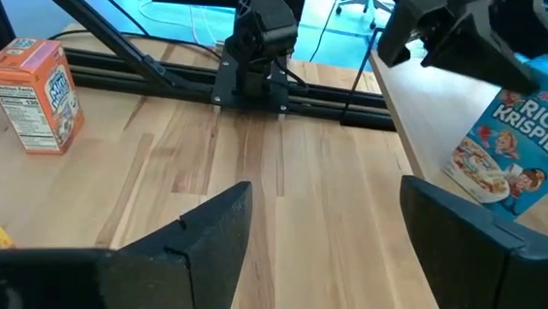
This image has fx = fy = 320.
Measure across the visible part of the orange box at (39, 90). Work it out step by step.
Physical size ~ 12.9 cm
Edge pixels: (11, 42), (69, 143)
Size in the image = sqrt((69 - 11)**2 + (143 - 42)**2) = 116 px
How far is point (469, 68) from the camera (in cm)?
24.2
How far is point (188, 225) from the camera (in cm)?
6.7
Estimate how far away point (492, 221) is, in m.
0.071
